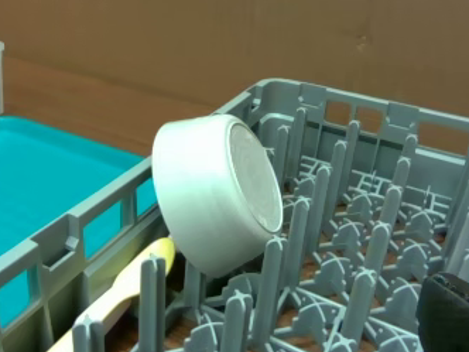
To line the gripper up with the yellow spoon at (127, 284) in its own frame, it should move 5 centimeters to the left and 14 centimeters down.
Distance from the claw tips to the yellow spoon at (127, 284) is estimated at 21 centimeters.
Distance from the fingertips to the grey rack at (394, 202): 34 centimeters.
